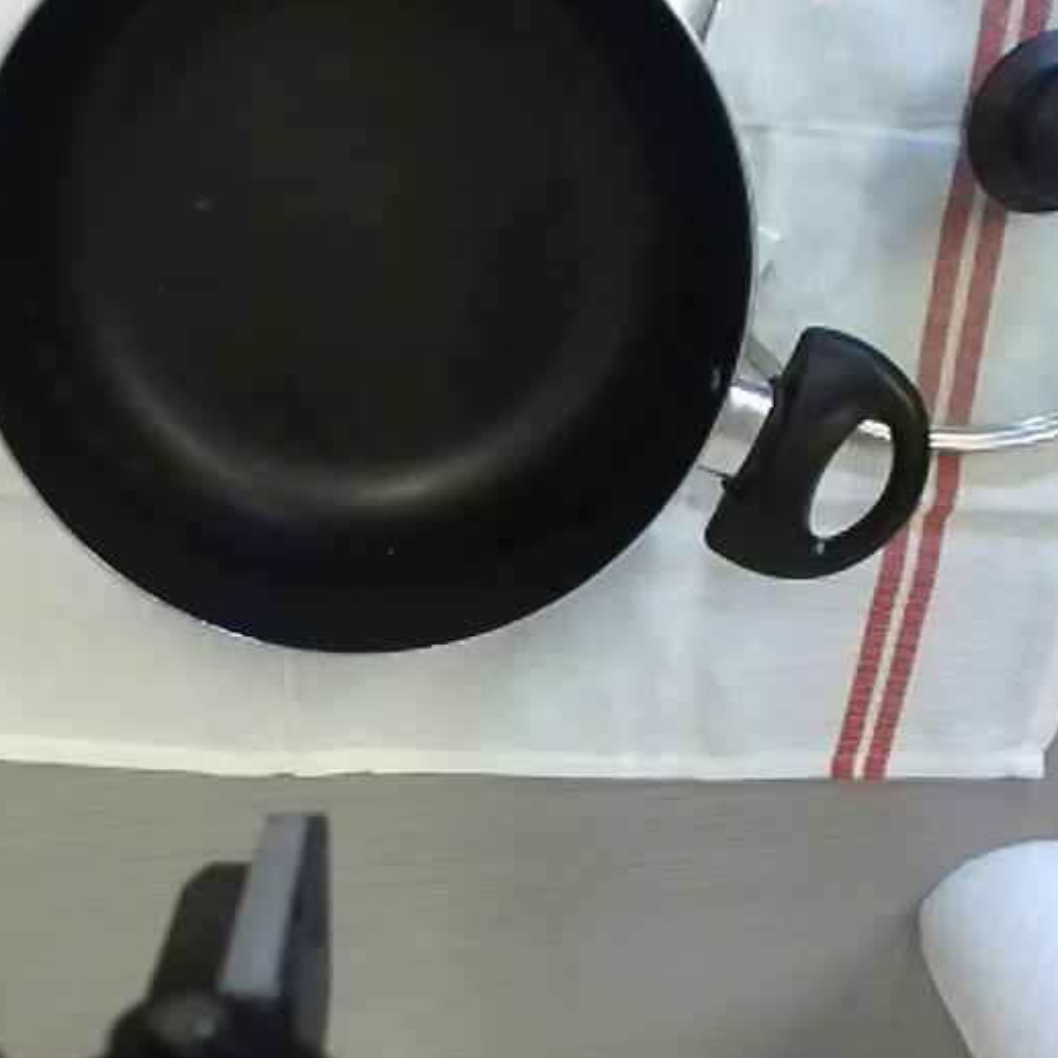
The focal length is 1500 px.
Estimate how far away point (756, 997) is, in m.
0.736
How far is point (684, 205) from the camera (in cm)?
50.2
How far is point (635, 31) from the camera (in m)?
0.462
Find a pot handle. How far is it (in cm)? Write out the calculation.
Position in the image: (844, 387)
Edges: (782, 575), (887, 360)
Apparent span = sqrt((887 - 782)^2 + (575 - 360)^2) = 239 px
True span: about 7.6 cm
Depth = focal length * true span / apparent span = 1500 * 7.6 / 239 = 47.7 cm
